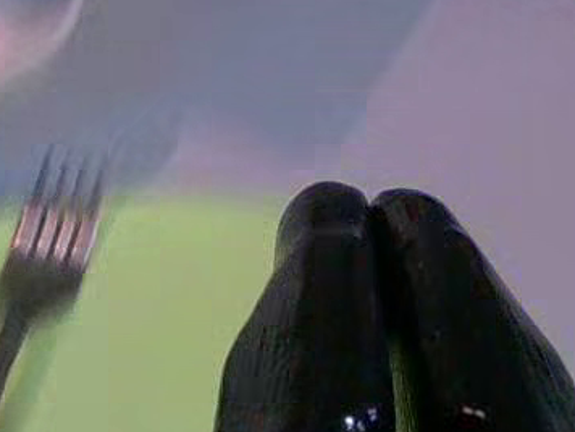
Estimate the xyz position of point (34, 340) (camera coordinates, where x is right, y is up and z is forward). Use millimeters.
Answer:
(-71, -34, 189)

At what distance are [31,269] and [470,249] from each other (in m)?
0.157

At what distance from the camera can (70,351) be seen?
7.42 inches

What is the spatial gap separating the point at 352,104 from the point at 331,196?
21.7 cm

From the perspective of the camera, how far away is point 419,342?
6.8cm

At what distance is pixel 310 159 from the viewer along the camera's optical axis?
271 mm

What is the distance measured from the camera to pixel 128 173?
9.62 inches

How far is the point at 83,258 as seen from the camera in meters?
0.205

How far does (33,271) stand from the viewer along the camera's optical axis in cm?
20.1

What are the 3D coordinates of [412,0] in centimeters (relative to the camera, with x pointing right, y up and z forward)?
(7.8, 13.4, 39.6)

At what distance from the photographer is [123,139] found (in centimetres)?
25.8

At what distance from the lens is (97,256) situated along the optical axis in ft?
0.682

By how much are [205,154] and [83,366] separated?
0.335ft

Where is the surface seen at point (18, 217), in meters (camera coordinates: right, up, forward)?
(-0.085, 0.000, 0.210)

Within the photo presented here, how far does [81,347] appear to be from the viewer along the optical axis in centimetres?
19.0
